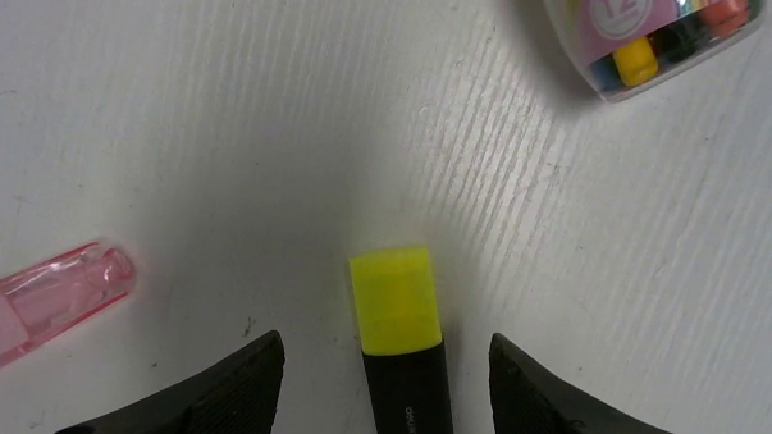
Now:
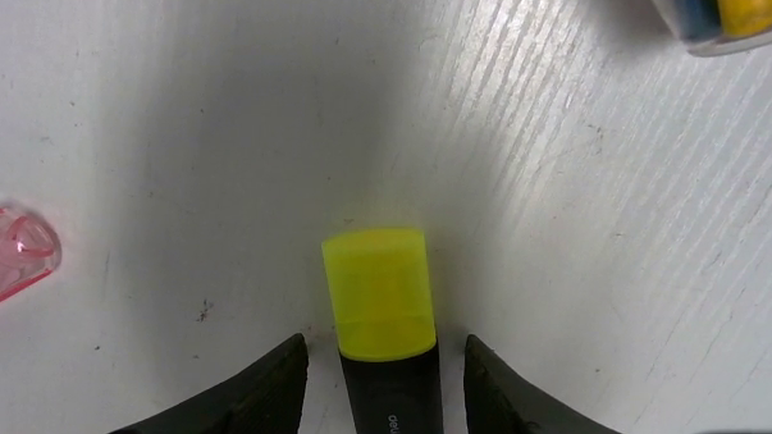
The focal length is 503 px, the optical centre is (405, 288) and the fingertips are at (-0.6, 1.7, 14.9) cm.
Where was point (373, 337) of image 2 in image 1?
[390, 334]
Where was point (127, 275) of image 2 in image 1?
[187, 298]
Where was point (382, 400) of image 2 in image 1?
[399, 392]
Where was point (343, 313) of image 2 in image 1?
[365, 314]
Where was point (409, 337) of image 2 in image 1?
[419, 333]
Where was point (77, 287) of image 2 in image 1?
[145, 310]
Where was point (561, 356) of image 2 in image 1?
[547, 356]
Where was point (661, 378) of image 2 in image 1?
[636, 374]
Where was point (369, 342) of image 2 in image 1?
[386, 338]
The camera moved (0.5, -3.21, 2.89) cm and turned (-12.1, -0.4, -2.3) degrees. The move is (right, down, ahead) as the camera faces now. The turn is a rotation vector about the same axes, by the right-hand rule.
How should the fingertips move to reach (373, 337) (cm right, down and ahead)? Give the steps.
Same point in image 1: (390, 334)
Lens distortion: small
Corrected for the turn = (390, 334) rotated by (12.1, 0.4, 2.3) degrees = (394, 227)
Parallax in y = 227 - 337 = -110 px
Pixels from centre = 227 - 288 = -61 px
Depth = (focal length * move down - pixels from centre * move ahead) / parallax = (503 * (-3.21) - (-61) * 2.89) / (-110) = (-1614.63 - (-176.29)) / (-110) = -1438.34 / (-110) = 13.1 cm
Right of the camera = (x - centre x) * depth / focal length = (373 - 405) * 13.1 / 503 = -0.8 cm
Down from the camera = (y - centre y) * depth / focal length = (337 - 288) * 13.1 / 503 = 1.3 cm
From the fingertips = (right, down, depth) - fingertips = (-0.8, 1.3, 13.1) - (-0.6, 1.7, 14.9) = (-0.2, -0.4, -1.8) cm
Would closing now pinch that exact spot? maybe
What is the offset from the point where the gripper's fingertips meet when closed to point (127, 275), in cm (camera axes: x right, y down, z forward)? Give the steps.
Same point in image 1: (187, 298)
Lens distortion: small
Corrected for the turn = (187, 298) rotated by (12.1, 0.4, 2.3) degrees = (189, 182)
Parallax in y = 182 - 275 = -93 px
Pixels from centre = 182 - 288 = -106 px
Depth = (focal length * move down - pixels from centre * move ahead) / parallax = (503 * (-3.21) - (-106) * 2.89) / (-93) = (-1614.63 - (-306.34)) / (-93) = -1308.29 / (-93) = 14.1 cm
Right of the camera = (x - centre x) * depth / focal length = (127 - 405) * 14.1 / 503 = -7.8 cm
Down from the camera = (y - centre y) * depth / focal length = (275 - 288) * 14.1 / 503 = -0.4 cm
From the fingertips = (right, down, depth) - fingertips = (-7.8, -0.4, 14.1) - (-0.6, 1.7, 14.9) = (-7.2, -2.1, -0.8) cm
Would closing now pinch that exact spot? no
